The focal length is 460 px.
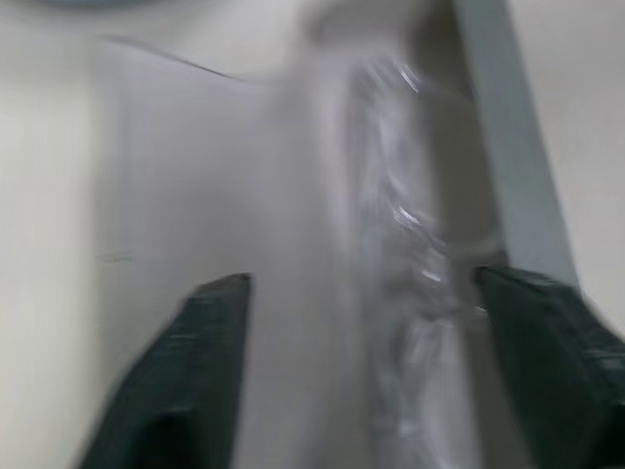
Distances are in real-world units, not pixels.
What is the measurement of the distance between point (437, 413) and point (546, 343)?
0.176ft

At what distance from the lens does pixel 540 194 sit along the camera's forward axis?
0.116m

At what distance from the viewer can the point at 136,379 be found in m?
0.064

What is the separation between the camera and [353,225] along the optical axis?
5.77 inches

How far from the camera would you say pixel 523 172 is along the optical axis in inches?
4.62

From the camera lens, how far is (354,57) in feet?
0.528

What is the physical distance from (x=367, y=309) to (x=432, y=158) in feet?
0.161

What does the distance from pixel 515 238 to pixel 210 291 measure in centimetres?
7.3

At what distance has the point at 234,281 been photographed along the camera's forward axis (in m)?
0.092

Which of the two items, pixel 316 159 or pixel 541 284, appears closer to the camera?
pixel 541 284

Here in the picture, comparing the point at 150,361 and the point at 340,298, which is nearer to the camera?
the point at 150,361

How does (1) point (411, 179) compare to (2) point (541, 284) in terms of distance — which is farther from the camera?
(1) point (411, 179)

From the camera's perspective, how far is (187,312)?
7.7 cm

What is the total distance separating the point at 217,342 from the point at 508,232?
0.076 m

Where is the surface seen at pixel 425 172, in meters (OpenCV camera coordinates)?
(0.034, -0.019, 0.137)

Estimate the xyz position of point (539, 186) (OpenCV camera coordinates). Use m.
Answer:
(0.058, -0.012, 0.116)

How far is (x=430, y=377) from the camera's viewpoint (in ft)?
0.397

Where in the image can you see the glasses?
(401,255)
